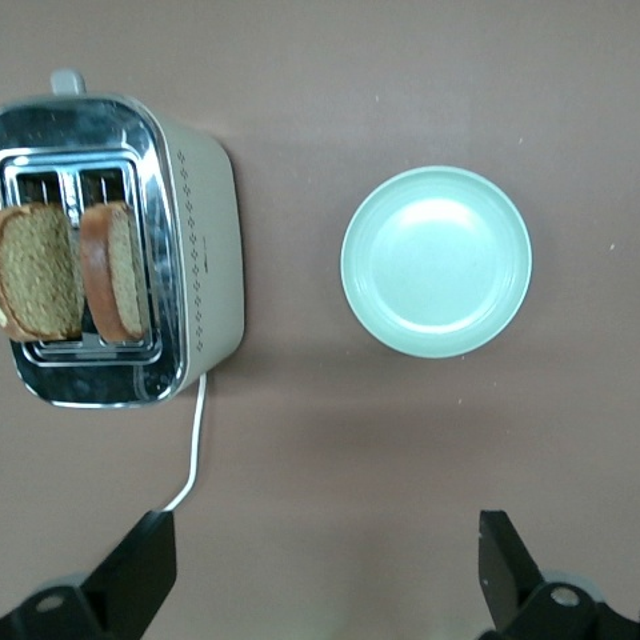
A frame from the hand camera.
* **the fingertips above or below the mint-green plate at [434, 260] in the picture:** below
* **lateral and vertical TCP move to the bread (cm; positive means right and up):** [-24.1, 8.8]
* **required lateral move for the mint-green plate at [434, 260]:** right
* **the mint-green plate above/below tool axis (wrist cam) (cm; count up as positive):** 9.7
